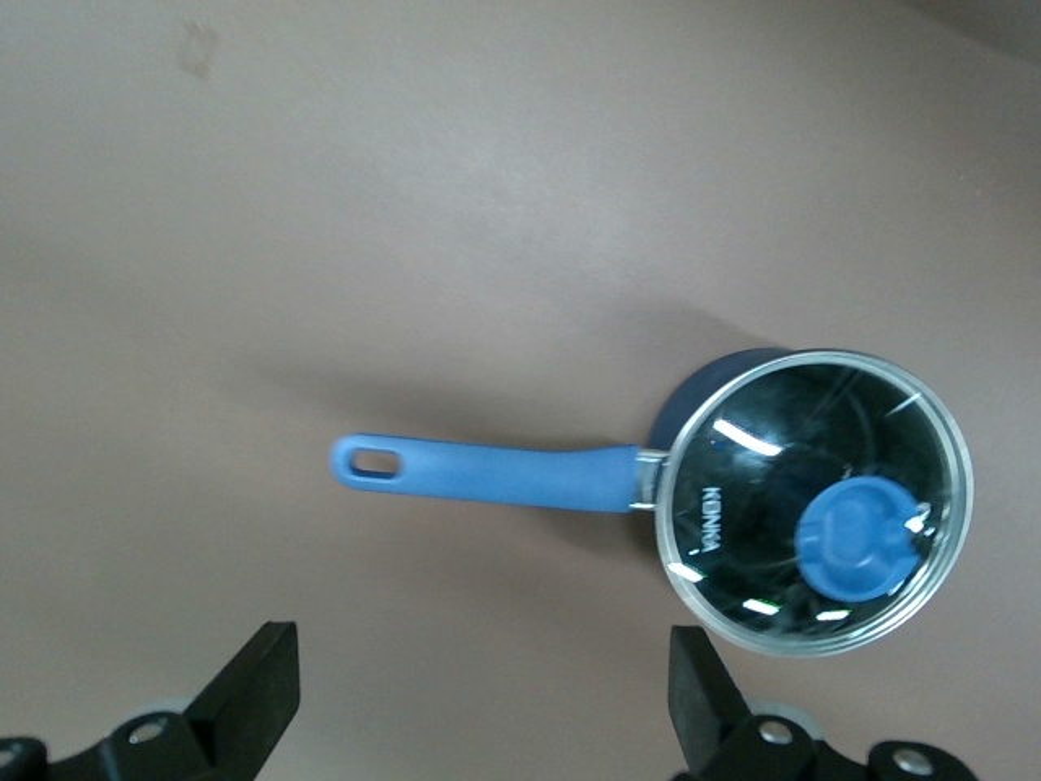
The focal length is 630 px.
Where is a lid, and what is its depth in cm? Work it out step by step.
Position in the image: (765, 552)
Endpoints: (661, 502), (968, 502)
Apparent size = 968 - 661 = 307 px
Physical size ≈ 17.2 cm
Depth = focal length · physical size / apparent size = 630 · 17.2 / 307 = 35.3 cm
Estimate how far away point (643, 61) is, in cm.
38.3
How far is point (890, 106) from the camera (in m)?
0.387
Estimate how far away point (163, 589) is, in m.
0.434
